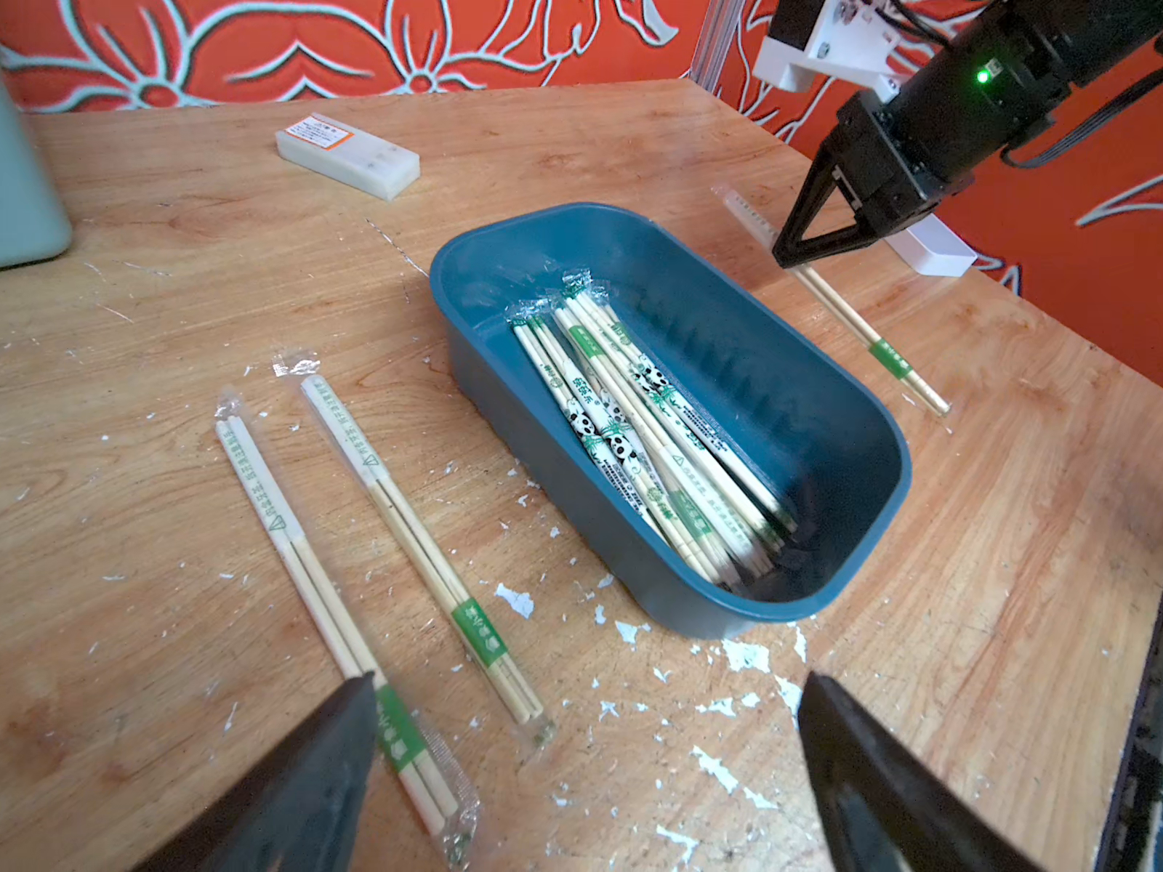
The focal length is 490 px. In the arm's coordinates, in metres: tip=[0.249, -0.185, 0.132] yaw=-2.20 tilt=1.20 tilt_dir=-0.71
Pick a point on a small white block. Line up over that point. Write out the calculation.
Small white block: at (336, 150)
Spot straight below the gripper: (519, 785)
Gap right in the picture ≈ -0.176 m
Gap up in the picture ≈ 0.376 m
Picture right, in the arm's axes = (cos(yaw), sin(yaw)) = (cos(-2.20), sin(-2.20)) = (-0.589, -0.808)
Picture up, in the arm's axes = (-sin(yaw), cos(yaw)) = (0.808, -0.589)
Move = gap right × picture right + gap up × picture up = -0.176 × (-0.589, -0.808) + 0.376 × (0.808, -0.589) = (0.407, -0.079) m
Goal = tip + move = (0.249, -0.185) + (0.407, -0.079) = (0.656, -0.264) m
Length of the move = √(0.407² + (-0.079)²) = 0.415 m
Already lined up (within 0.02 m)? 0.415 ≥ 0.02, so no
